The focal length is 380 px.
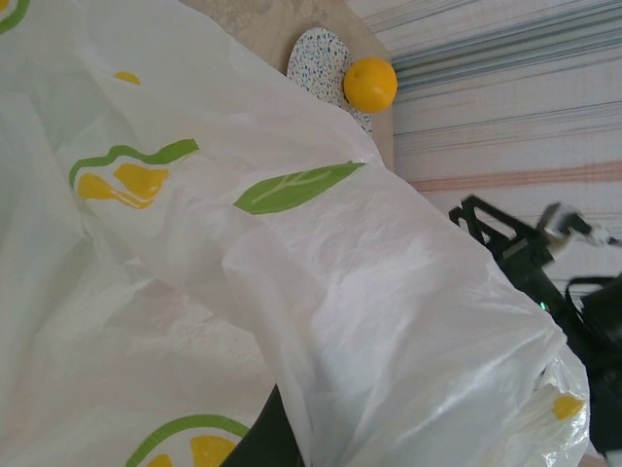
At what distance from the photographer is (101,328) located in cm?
25.6

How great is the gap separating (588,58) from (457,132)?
0.242 m

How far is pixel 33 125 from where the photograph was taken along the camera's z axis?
0.230 metres

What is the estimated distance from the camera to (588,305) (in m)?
0.383

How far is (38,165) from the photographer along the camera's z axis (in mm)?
230

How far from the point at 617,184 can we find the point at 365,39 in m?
0.506

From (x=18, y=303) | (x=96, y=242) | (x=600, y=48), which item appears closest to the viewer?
(x=18, y=303)

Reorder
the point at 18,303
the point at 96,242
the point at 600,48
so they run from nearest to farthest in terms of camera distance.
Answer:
the point at 18,303 < the point at 96,242 < the point at 600,48

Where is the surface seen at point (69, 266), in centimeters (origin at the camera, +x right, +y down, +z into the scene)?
(-15.4, 2.3, 24.4)

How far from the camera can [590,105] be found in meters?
0.662

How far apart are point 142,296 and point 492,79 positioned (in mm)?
758

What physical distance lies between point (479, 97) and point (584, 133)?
196mm

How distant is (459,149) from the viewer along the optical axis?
781 millimetres

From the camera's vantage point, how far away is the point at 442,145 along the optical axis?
2.618 ft

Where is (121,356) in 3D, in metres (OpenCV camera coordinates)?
(-0.126, 0.086, 0.256)

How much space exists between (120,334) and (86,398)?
44 mm

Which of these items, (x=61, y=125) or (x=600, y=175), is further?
(x=600, y=175)

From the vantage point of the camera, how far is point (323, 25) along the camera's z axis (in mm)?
545

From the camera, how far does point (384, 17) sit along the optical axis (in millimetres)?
651

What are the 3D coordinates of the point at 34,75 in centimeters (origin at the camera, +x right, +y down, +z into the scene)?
(-16.8, -9.6, 23.0)

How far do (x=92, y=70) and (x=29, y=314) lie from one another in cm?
15.6

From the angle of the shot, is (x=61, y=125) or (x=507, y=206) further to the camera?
(x=507, y=206)

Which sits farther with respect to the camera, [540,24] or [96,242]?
[540,24]
